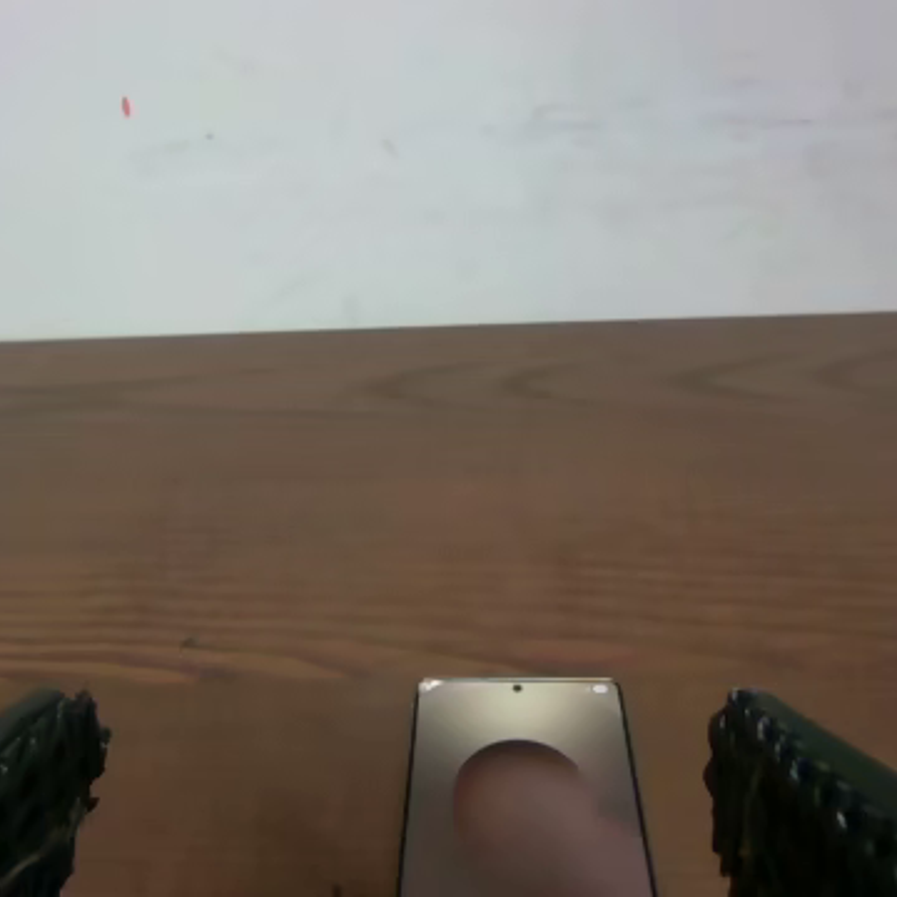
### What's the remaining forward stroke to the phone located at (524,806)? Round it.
4 in

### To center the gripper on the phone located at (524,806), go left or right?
Right

